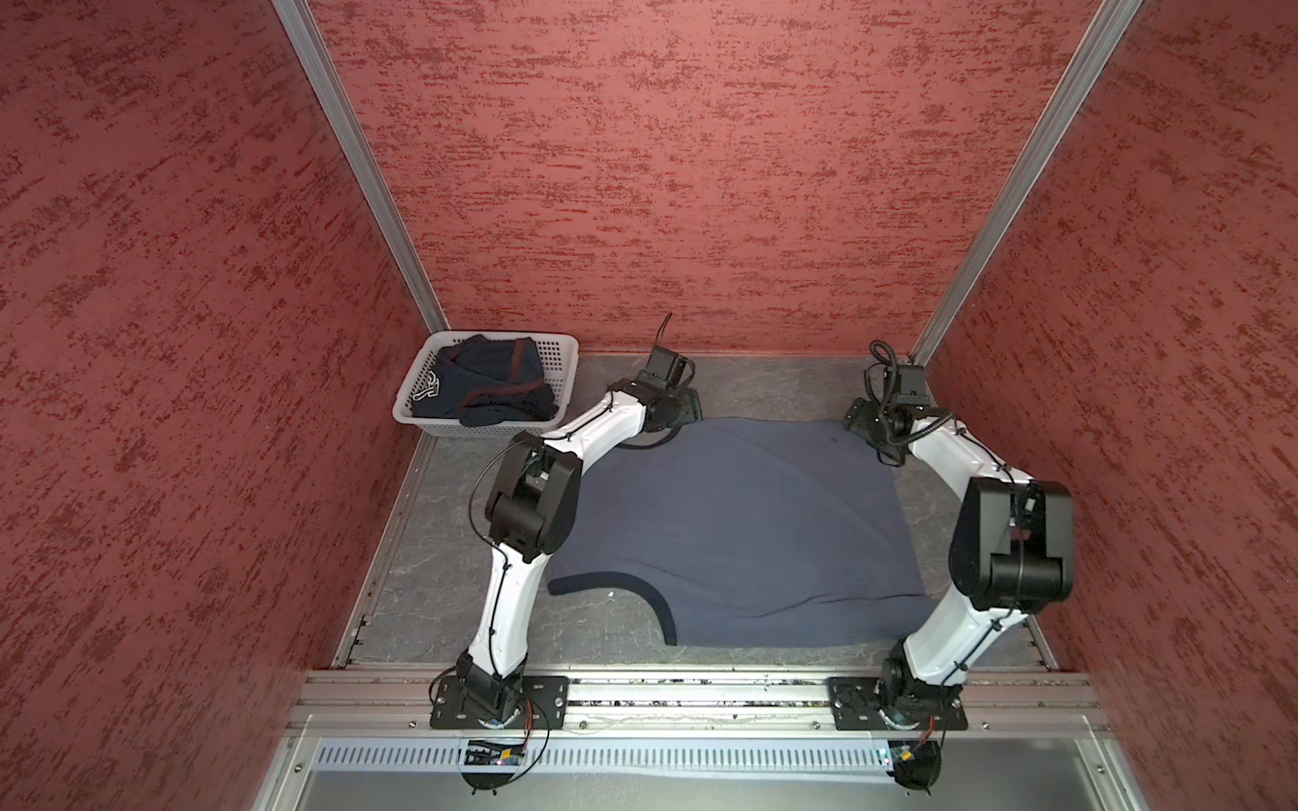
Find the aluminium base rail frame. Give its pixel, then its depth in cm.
(1048, 704), 77.2 cm
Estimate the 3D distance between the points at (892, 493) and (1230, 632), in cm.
47.9
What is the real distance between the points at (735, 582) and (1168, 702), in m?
0.60
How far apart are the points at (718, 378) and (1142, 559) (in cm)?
79.5
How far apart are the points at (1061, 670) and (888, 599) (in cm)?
30.6
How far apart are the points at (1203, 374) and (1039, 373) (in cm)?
27.0
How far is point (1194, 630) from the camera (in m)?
0.62
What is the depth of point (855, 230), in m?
1.00
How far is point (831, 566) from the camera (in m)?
0.92
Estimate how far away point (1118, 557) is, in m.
0.73
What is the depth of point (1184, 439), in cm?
64.2
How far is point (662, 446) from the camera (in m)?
1.06
